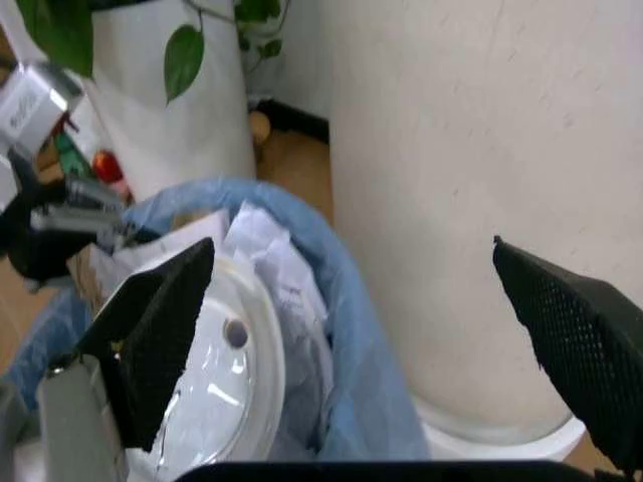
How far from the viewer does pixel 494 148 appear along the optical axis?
214 millimetres

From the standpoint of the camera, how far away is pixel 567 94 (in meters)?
0.183

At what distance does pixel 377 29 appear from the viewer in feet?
0.779

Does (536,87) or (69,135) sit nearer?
(536,87)

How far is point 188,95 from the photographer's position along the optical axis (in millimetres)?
682

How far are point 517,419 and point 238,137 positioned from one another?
720mm

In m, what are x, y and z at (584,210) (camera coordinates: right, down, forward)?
(0.176, -0.017, 0.213)

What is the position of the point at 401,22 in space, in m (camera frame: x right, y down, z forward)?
(0.056, -0.113, 0.218)

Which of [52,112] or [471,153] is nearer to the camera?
[471,153]

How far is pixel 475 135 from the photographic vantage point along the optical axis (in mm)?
216

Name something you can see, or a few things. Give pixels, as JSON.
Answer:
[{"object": "white plastic lid", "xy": [226, 371]}]

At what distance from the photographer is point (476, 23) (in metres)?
0.188

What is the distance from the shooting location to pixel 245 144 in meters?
0.858

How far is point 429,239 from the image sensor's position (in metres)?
0.276

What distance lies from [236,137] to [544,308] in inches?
31.53

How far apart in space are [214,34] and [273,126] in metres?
0.480

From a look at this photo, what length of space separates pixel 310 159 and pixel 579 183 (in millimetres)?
851

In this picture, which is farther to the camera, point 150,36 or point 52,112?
point 150,36
